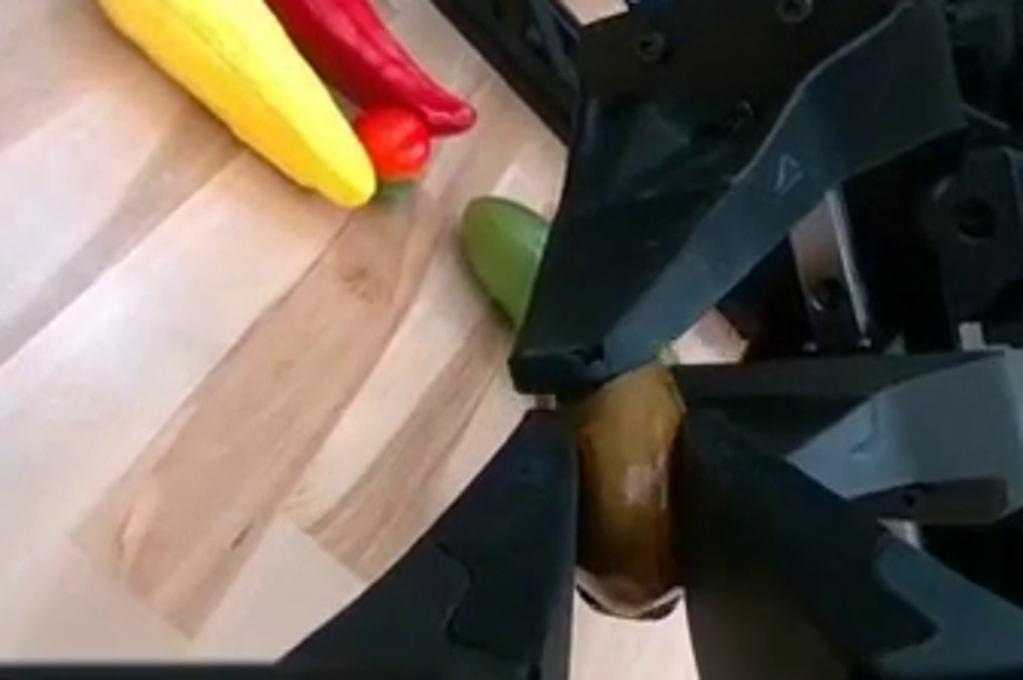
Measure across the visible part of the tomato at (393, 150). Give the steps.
True size: about 3.0 cm
Edges: (393, 107), (393, 183)
Apparent size = 183 - 107 = 76 px
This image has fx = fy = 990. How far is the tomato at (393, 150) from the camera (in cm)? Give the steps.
Depth = focal length * true size / apparent size = 990 * 3.0 / 76 = 39.1 cm
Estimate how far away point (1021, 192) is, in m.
0.161
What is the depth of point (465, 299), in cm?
41.5
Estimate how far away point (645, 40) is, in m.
0.156
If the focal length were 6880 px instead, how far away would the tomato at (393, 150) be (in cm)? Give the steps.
Depth = focal length * true size / apparent size = 6880 * 3.0 / 76 = 271.6 cm
